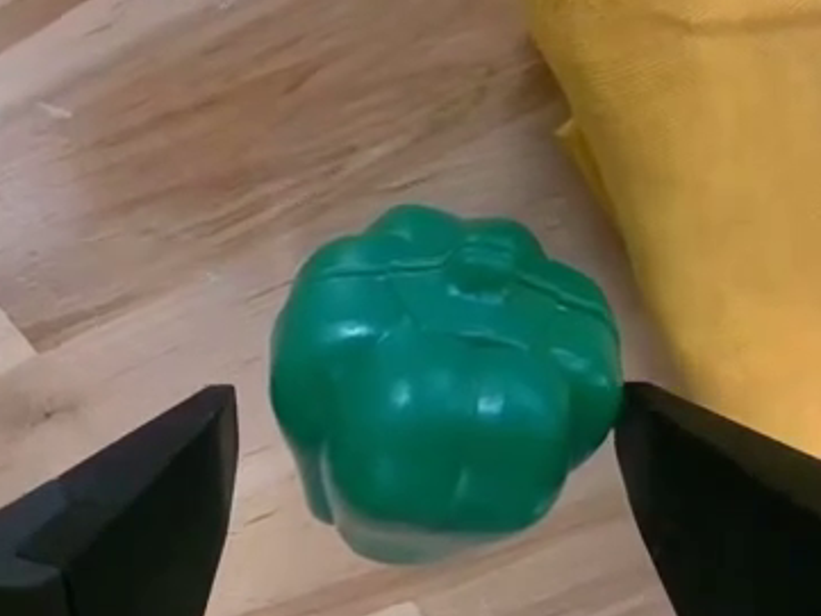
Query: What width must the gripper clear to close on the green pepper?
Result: 4.5 cm.
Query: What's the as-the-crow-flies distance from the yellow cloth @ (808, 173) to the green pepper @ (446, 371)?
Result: 6.1 cm.
